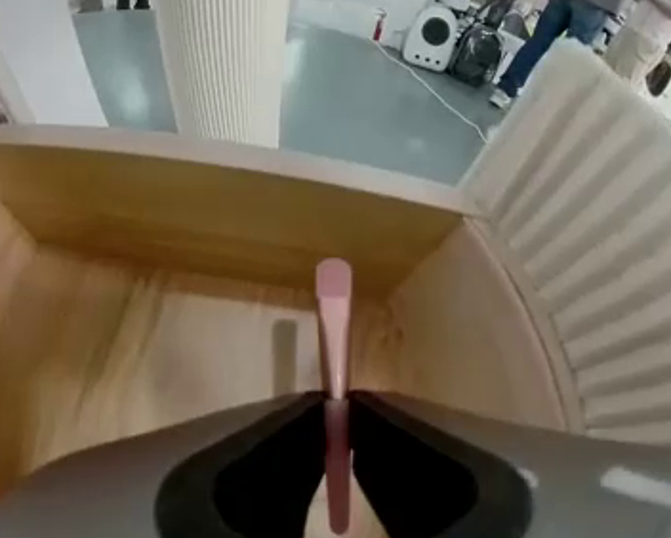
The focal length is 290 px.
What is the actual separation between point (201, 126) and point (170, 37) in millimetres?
219

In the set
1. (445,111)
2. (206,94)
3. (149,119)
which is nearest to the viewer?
(206,94)

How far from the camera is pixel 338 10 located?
2.972 m

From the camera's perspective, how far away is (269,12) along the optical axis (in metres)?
0.455

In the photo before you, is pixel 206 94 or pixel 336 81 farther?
pixel 336 81

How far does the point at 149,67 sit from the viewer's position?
47.34 inches

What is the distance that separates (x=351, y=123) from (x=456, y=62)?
3.769 feet

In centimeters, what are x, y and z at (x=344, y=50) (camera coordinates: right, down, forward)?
(5.3, -144.1, 161.7)

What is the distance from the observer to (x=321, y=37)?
1701mm

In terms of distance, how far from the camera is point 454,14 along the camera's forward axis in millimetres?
1545

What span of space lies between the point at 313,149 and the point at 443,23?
4.600 feet

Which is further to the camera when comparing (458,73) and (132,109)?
(458,73)

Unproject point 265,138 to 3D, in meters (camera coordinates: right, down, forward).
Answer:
(-0.188, -0.350, 0.719)

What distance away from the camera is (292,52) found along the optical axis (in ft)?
4.853

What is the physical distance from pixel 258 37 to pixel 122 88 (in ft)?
3.759

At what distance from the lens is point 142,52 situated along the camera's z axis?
129.2cm

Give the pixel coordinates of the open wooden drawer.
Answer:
(96, 344)

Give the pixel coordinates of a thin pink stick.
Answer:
(336,325)

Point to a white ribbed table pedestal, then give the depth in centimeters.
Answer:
(223, 20), 42.8 centimeters

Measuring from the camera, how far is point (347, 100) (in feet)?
4.132
